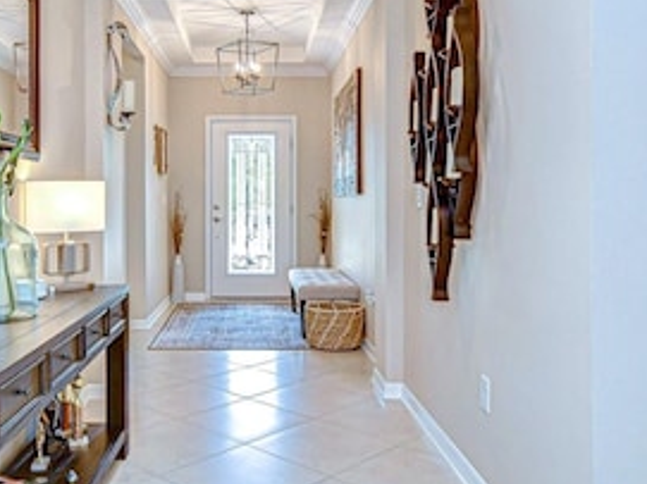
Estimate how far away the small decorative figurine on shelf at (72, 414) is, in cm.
283.2
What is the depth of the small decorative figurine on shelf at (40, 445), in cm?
264.5
